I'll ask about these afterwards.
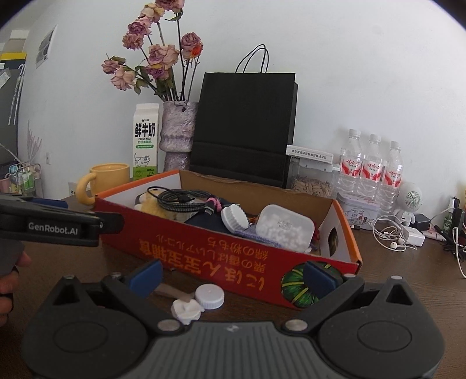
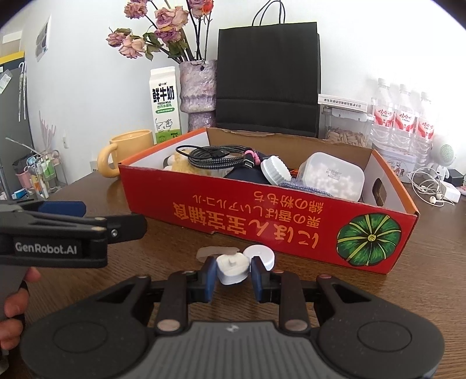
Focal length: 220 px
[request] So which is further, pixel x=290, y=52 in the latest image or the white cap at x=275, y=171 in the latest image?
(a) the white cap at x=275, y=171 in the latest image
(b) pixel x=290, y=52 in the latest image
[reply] b
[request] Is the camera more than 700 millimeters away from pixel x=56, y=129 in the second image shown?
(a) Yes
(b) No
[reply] a
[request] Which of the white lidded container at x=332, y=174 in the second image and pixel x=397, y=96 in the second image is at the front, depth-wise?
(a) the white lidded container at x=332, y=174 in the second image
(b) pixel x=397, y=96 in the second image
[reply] a
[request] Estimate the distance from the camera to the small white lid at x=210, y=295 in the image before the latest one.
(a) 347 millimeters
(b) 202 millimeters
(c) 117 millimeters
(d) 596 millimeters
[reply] b
